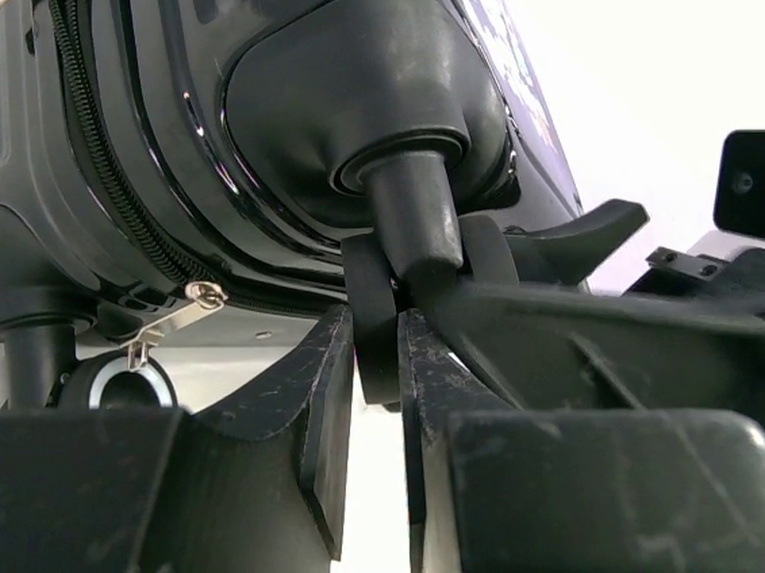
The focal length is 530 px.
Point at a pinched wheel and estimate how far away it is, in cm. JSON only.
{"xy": [373, 330], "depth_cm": 12.8}
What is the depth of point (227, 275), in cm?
15.6
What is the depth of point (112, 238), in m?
0.148
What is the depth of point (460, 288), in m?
0.126
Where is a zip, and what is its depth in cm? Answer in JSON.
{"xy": [97, 154], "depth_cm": 13.7}
